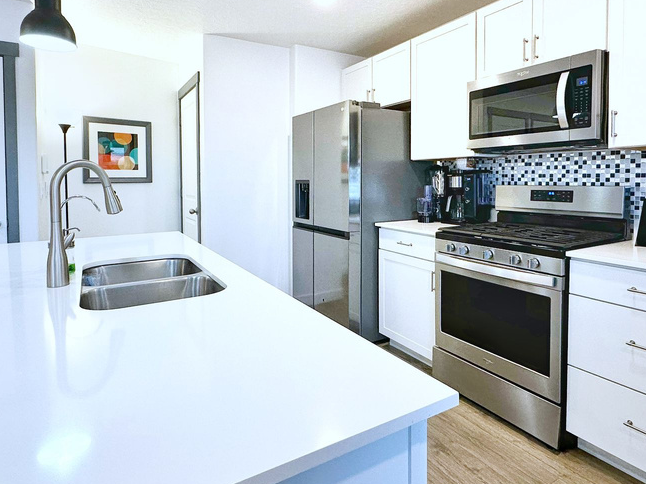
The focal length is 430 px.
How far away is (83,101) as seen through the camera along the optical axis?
3.79 m

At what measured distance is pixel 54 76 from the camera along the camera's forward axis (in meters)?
3.64

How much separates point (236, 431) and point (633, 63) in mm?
2095

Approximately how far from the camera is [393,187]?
307 cm

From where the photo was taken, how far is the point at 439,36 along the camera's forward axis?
2.61 metres

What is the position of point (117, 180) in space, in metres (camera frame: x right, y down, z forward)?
(-1.91, -0.60, 4.01)

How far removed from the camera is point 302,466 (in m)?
0.59

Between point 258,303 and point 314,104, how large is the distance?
279 cm

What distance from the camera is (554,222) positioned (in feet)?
7.75

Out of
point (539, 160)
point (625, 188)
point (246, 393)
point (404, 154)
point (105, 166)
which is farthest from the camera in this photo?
point (105, 166)

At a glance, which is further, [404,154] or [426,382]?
[404,154]

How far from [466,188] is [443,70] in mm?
799

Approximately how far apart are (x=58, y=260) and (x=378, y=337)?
7.45 ft

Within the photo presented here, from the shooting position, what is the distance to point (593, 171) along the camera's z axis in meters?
2.25

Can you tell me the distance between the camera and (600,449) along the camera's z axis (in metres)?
1.83

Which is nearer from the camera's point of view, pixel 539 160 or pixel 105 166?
pixel 539 160

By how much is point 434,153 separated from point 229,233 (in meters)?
1.78

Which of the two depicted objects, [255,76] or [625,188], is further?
[255,76]

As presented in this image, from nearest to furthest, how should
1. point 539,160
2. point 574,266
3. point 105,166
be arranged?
point 574,266 → point 539,160 → point 105,166

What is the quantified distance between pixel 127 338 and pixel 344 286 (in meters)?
2.25

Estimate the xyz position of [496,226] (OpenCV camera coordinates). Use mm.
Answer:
(1047, -105, 2531)

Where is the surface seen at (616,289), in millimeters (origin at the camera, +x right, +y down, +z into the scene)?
(1146, 177, 1651)

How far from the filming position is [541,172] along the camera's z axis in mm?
2529
